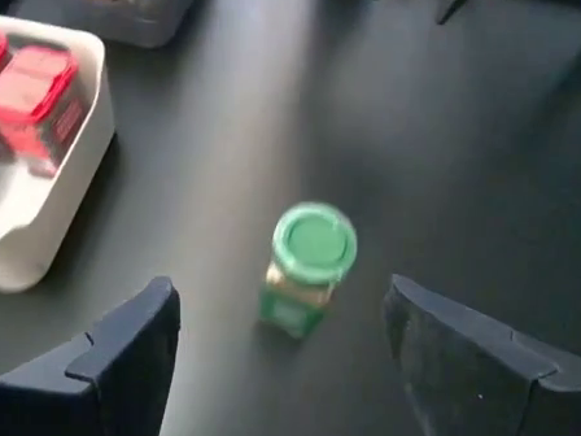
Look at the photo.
- the white tray at pixel [17, 248] separation from fingertips: 8.7 in.
